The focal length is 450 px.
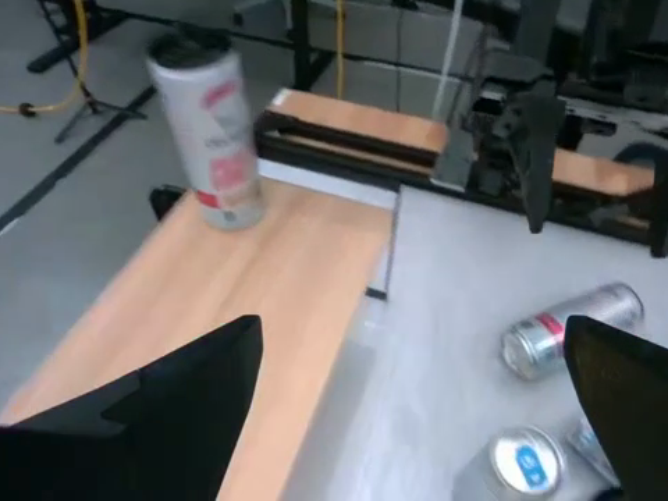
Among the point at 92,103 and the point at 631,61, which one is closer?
the point at 631,61

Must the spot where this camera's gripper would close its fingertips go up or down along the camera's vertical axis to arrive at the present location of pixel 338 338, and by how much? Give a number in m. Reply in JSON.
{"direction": "down", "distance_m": 0.048}

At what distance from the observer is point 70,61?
237.7cm

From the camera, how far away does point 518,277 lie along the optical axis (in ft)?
1.840

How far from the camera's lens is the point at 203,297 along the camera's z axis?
0.370 meters

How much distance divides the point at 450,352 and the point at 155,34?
293.7 centimetres

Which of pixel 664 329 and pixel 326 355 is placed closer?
pixel 326 355

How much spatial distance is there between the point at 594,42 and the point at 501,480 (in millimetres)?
283

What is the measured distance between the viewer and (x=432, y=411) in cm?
45.4

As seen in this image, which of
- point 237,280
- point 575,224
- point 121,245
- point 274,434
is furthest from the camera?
point 121,245

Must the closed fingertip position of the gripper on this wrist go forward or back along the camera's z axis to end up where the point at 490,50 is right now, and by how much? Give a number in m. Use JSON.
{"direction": "forward", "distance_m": 0.148}

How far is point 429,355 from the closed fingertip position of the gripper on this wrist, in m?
0.408

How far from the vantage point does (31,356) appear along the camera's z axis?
4.718ft

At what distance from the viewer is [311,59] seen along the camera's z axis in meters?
2.540

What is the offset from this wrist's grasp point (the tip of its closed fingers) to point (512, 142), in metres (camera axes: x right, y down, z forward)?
(0.096, -0.089, 0.173)

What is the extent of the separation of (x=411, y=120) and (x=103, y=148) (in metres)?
1.763

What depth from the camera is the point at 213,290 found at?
1.231 feet

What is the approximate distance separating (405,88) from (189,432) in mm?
2516

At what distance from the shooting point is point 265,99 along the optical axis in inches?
93.83

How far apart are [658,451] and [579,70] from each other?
26.4 centimetres

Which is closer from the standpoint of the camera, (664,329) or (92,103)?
(664,329)

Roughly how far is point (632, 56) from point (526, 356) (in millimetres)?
296

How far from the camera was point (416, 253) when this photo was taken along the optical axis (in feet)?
1.935

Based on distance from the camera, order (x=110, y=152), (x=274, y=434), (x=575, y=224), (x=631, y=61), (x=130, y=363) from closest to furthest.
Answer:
(x=631, y=61) → (x=274, y=434) → (x=130, y=363) → (x=575, y=224) → (x=110, y=152)

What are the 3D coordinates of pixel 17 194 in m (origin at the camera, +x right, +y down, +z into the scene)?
(-1.271, -0.226, 1.903)

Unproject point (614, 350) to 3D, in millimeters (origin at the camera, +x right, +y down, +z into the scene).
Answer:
(54, 19, 83)

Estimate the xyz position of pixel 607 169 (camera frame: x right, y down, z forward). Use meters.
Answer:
(0.441, -0.132, 0.693)
